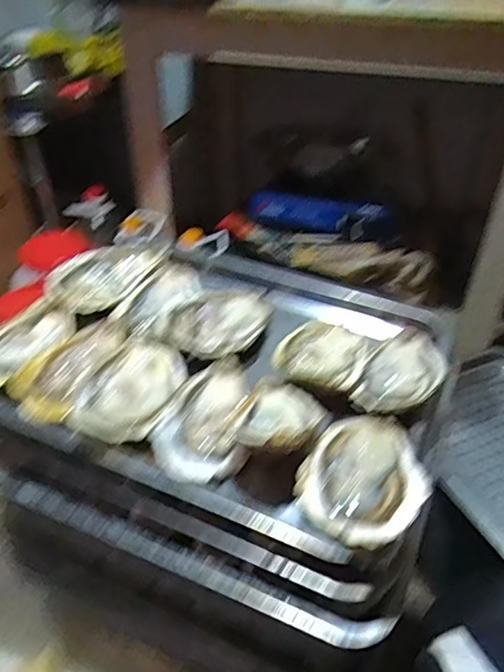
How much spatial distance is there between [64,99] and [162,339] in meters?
1.038

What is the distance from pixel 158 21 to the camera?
1073mm

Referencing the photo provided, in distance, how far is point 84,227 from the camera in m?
1.383

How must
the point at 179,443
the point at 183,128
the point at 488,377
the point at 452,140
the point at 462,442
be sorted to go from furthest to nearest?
1. the point at 183,128
2. the point at 452,140
3. the point at 488,377
4. the point at 462,442
5. the point at 179,443

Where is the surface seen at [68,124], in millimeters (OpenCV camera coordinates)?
(-446, -514, 1333)

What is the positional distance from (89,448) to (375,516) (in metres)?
0.211

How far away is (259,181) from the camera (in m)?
1.821

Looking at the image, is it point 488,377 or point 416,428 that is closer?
point 416,428

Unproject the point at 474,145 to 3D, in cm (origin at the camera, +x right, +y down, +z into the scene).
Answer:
(57.2, -48.9, 139.6)

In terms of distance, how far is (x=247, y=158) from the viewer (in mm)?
1760

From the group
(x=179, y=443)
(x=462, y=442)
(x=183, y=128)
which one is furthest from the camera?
(x=183, y=128)

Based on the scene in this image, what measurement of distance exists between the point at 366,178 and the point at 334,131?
0.177 metres

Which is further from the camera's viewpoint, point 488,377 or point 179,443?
point 488,377

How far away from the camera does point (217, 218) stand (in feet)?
6.955

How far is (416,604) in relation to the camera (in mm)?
928

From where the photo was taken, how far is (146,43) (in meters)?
1.115

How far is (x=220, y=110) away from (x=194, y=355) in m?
1.432

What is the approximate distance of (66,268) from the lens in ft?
1.909

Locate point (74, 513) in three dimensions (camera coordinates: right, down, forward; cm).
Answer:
(-14.8, 14.9, 45.6)

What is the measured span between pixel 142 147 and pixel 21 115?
0.929 feet

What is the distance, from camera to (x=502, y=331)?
1.537 meters

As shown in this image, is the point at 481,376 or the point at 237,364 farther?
the point at 481,376

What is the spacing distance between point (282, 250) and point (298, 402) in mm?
960
